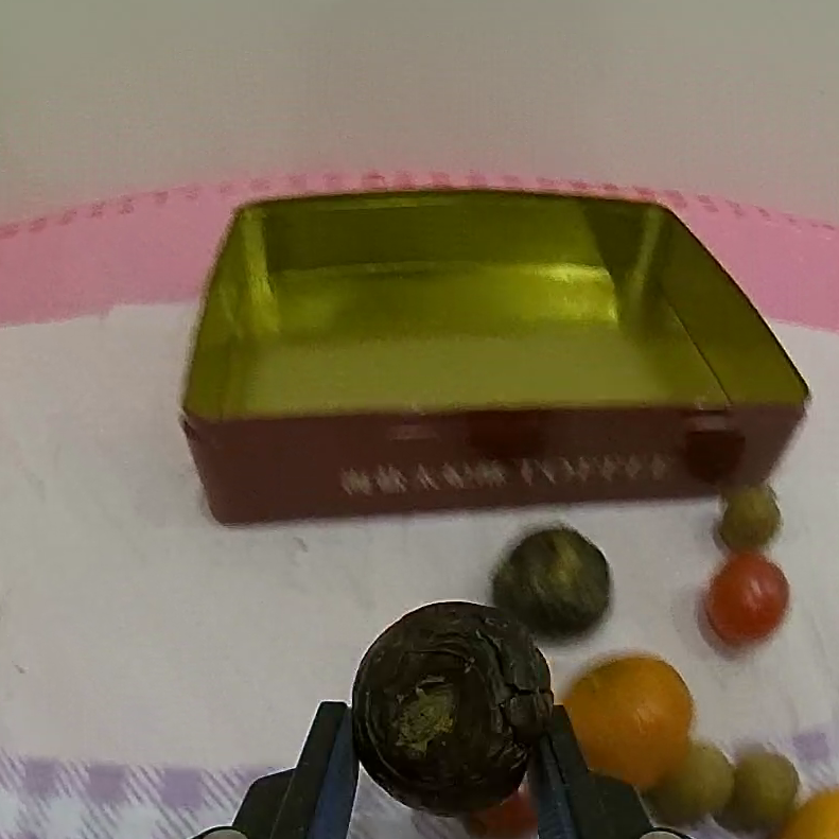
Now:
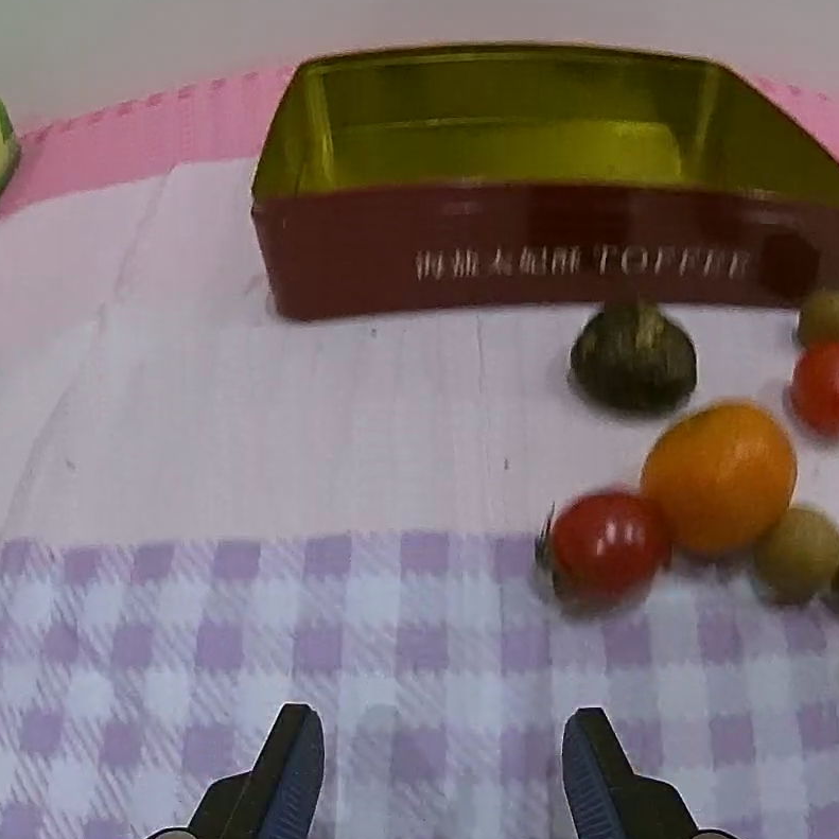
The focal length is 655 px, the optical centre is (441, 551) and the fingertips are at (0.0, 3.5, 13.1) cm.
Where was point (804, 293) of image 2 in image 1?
[727, 478]
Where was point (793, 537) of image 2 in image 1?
[688, 776]
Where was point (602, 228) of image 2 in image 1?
[525, 442]
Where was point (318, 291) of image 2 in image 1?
[249, 503]
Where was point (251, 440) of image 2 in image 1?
[189, 663]
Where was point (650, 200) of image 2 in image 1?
[573, 419]
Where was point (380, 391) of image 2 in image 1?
[309, 618]
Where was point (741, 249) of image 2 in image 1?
[664, 453]
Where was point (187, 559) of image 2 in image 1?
[136, 783]
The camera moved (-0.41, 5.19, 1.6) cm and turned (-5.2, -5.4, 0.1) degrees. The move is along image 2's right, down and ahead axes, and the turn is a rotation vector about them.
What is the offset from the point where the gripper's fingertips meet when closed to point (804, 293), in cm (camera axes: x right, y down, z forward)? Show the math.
Same point in image 1: (727, 478)
Lens distortion: too large to triangulate
Depth ≈ 21.5 cm
Right of the camera ≈ 14.3 cm
Down from the camera ≈ -10.2 cm
From the fingertips = (right, down, depth) - fingertips = (14.3, -10.2, 21.5) - (0.0, 3.5, 13.1) = (14.3, -13.7, 8.4) cm
Between the fingers? no
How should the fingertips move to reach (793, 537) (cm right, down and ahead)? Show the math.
Same point in image 1: (688, 776)
Lens distortion: too large to triangulate
Depth ≈ 14.8 cm
Right of the camera ≈ 8.9 cm
Down from the camera ≈ -0.4 cm
From the fingertips = (right, down, depth) - fingertips = (8.9, -0.4, 14.8) - (0.0, 3.5, 13.1) = (8.9, -3.9, 1.7) cm
Between the fingers? no
